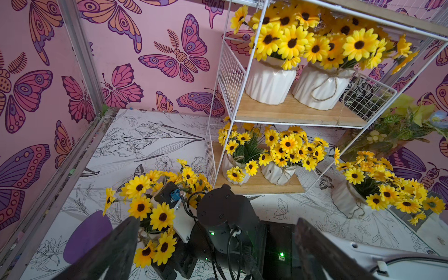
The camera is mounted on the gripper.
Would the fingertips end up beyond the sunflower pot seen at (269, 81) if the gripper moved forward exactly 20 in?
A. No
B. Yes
B
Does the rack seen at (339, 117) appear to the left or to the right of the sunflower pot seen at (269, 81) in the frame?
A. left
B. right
B
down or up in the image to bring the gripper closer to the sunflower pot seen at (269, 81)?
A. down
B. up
B
